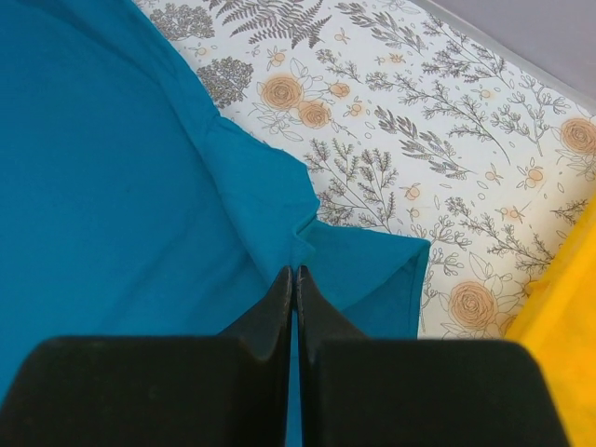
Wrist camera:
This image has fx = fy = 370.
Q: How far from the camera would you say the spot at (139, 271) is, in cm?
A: 30.8 centimeters
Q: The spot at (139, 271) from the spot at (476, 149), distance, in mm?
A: 323 millimeters
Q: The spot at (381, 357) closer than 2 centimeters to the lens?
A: no
